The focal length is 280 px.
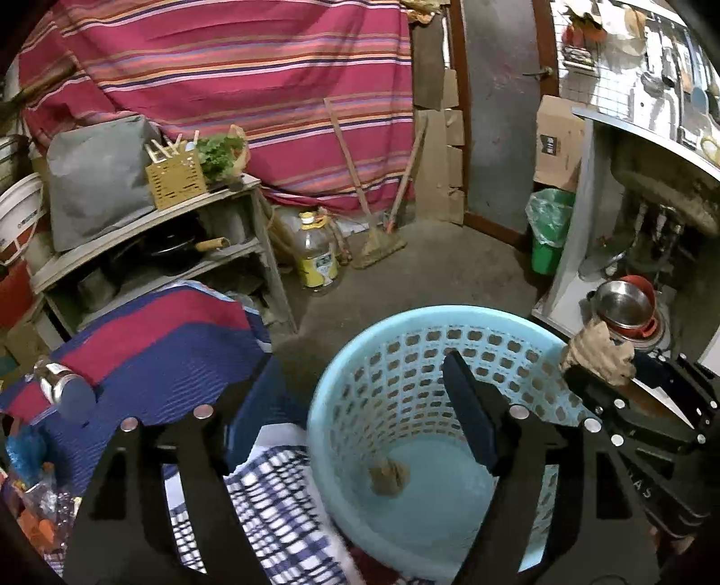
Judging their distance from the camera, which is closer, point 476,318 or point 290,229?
point 476,318

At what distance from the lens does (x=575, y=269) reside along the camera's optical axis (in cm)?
81.2

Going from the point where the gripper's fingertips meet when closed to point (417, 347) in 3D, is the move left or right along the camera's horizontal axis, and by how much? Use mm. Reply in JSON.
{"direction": "right", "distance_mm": 61}

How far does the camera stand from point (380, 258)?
1352 millimetres

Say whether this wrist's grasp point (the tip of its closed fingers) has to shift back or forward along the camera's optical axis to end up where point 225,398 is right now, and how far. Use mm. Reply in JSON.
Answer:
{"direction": "back", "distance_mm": 51}

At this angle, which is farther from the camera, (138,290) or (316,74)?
(316,74)

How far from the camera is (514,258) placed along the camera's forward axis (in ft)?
4.208

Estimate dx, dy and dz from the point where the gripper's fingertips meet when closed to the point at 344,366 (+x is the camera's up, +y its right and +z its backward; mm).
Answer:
(-28, -12, -86)

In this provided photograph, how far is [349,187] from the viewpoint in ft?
4.282

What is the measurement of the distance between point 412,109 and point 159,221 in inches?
53.07

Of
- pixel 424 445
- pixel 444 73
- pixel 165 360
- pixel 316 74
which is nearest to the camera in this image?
pixel 165 360

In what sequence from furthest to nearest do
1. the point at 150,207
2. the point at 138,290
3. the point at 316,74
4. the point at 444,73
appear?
the point at 444,73
the point at 316,74
the point at 138,290
the point at 150,207

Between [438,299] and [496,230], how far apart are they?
677 mm

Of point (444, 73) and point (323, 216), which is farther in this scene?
point (444, 73)

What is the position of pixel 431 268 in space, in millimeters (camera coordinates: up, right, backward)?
(85, 333, -1267)

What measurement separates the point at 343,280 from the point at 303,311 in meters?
0.244

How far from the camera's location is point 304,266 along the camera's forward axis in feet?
3.563

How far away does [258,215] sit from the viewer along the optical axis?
28.67 inches

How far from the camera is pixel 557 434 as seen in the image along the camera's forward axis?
61mm

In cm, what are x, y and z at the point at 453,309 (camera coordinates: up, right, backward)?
(-2.3, 9.5, -27.2)

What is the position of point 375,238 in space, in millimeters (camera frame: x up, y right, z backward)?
(239, 78, -1365)

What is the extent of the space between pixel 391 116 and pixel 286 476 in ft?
4.954

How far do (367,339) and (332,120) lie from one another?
3.986 ft

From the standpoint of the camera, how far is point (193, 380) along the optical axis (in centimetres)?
22.3

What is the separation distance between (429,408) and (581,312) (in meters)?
0.772

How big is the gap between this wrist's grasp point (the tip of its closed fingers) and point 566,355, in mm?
133

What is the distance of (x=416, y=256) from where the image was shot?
4.471 ft
